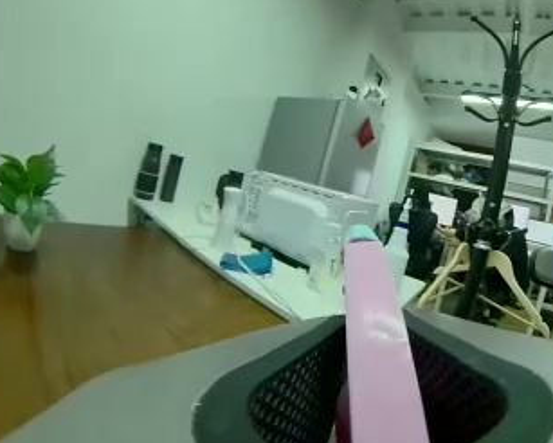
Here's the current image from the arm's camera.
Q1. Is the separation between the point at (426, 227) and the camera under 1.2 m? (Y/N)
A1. N

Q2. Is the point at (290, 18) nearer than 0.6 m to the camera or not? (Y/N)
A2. N

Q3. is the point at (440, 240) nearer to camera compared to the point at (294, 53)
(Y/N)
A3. N

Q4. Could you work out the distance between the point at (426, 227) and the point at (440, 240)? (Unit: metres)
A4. 0.53 m

